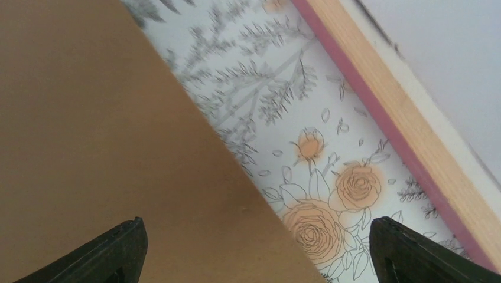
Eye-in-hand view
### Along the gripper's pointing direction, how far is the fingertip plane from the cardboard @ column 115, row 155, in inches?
Looks like 3.3 inches.

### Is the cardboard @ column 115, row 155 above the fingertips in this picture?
Yes.

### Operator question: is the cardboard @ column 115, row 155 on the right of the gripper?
no

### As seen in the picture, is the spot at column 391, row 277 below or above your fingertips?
In the picture, the spot at column 391, row 277 is below the fingertips.

